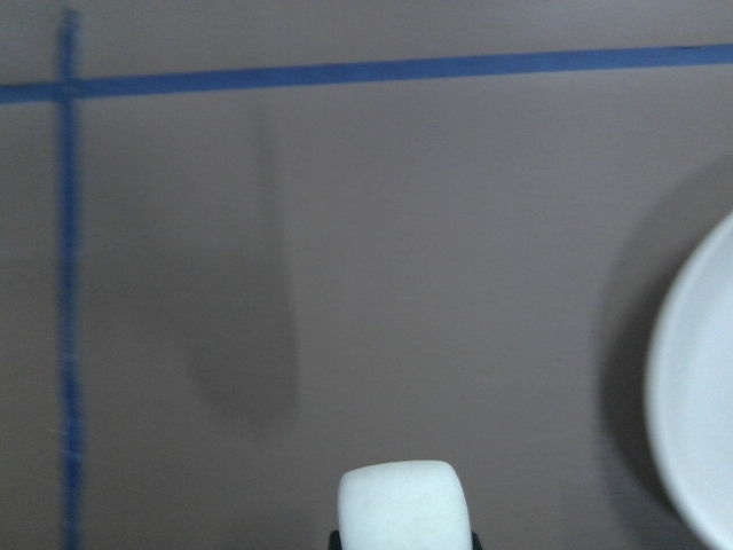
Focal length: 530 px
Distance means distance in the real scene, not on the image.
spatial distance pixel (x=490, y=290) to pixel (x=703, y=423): 12.8 cm
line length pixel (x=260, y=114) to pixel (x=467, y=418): 18.8 cm
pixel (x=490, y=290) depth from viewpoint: 27.2 cm
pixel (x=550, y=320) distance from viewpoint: 26.8 cm
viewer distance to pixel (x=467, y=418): 27.1 cm
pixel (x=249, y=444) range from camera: 26.8 cm
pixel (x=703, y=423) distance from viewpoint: 27.0 cm
